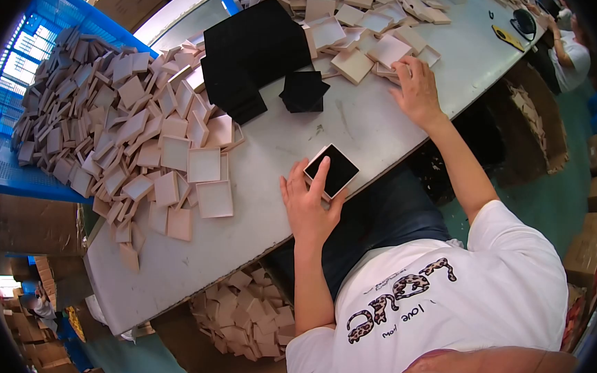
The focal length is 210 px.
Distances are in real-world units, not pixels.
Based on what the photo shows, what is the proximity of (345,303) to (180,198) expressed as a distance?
0.414 m

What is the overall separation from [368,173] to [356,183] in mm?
31

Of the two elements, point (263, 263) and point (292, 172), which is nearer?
point (292, 172)

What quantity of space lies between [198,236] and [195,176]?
0.453 ft

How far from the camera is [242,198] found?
0.442 meters

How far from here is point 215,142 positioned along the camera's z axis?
0.439 m

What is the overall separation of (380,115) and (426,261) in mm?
306

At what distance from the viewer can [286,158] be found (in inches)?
17.22

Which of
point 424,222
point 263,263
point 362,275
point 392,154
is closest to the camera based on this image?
point 362,275

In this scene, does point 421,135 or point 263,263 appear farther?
point 263,263

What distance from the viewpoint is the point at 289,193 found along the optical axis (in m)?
0.399

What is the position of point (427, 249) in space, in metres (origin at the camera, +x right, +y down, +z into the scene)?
(0.239, 0.116, 0.332)

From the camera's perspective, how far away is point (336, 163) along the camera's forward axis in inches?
15.36

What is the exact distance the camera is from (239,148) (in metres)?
0.460

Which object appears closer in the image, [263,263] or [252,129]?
[252,129]

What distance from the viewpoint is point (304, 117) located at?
17.38 inches

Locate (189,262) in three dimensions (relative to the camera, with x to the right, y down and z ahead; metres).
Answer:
(-0.266, 0.183, 0.447)

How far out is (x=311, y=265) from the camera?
1.207ft

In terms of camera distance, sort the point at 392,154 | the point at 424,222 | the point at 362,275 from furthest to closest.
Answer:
the point at 424,222 > the point at 392,154 > the point at 362,275

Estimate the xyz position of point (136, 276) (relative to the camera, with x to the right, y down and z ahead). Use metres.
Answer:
(-0.509, 0.280, 0.479)

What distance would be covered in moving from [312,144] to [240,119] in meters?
0.167

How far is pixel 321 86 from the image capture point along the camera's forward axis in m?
0.375

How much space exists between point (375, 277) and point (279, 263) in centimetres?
33.7
